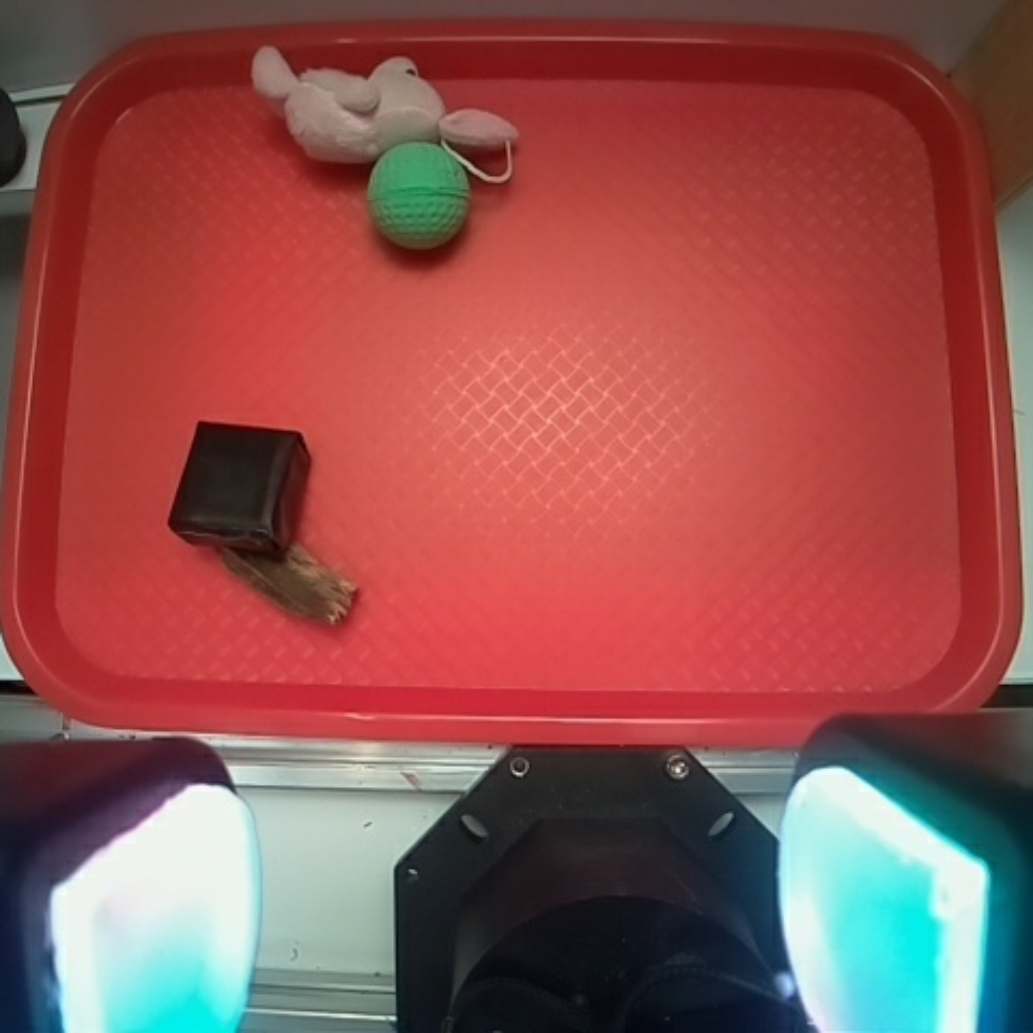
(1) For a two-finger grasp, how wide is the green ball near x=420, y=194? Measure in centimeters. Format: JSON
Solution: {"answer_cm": 4.2}
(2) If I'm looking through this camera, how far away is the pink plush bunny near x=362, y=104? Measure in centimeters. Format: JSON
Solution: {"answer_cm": 29.0}
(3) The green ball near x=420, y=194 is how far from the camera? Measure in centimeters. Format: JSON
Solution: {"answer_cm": 28.9}
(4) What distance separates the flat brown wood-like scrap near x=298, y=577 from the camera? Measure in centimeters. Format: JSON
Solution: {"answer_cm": 28.5}
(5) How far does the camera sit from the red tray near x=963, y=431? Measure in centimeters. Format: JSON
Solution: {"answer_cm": 29.3}
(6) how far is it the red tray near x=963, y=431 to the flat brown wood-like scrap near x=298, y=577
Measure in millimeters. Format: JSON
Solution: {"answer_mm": 285}
